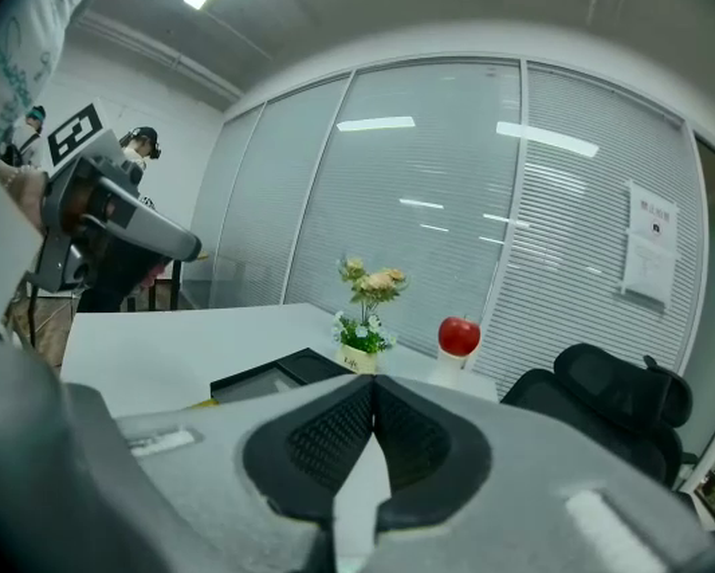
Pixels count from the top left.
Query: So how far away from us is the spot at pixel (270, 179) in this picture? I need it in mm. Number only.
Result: 1428
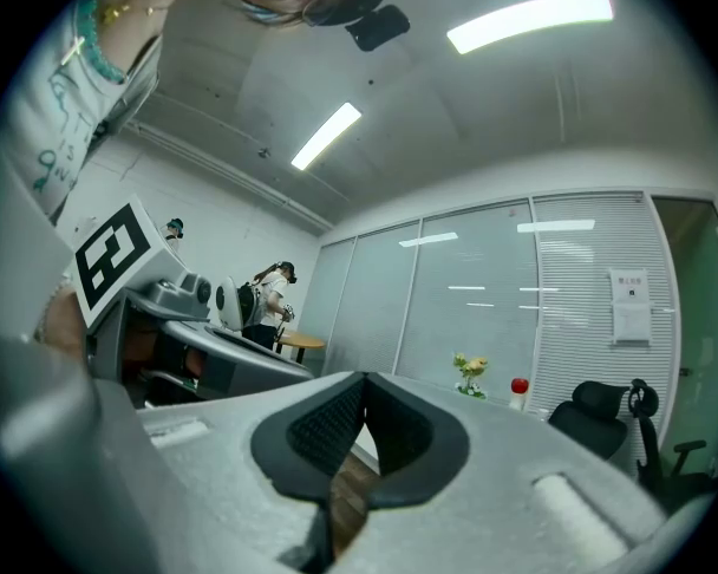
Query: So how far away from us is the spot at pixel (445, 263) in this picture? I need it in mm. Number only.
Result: 1553
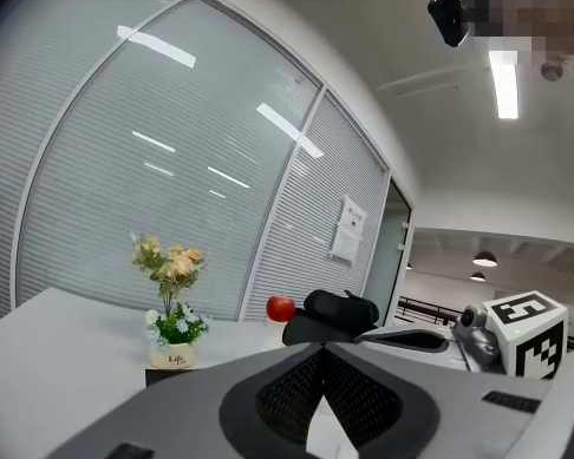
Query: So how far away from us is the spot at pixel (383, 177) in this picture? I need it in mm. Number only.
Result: 1685
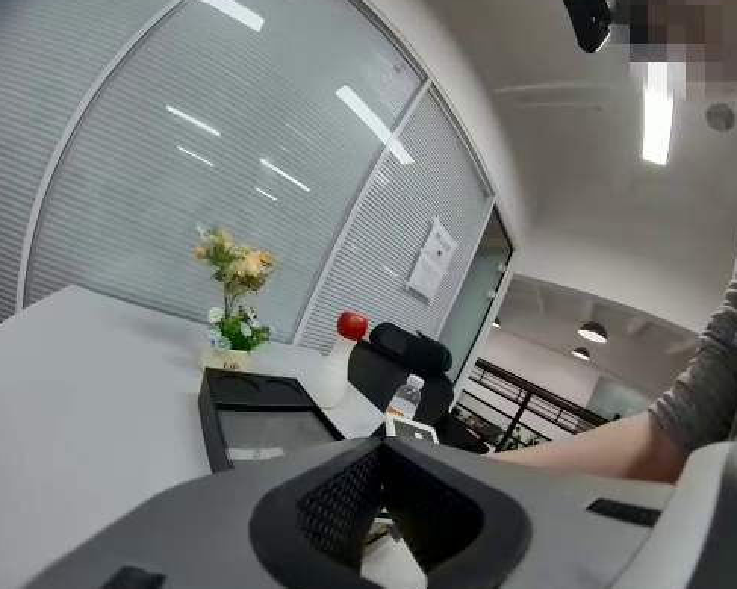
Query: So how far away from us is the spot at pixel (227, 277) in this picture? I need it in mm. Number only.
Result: 502
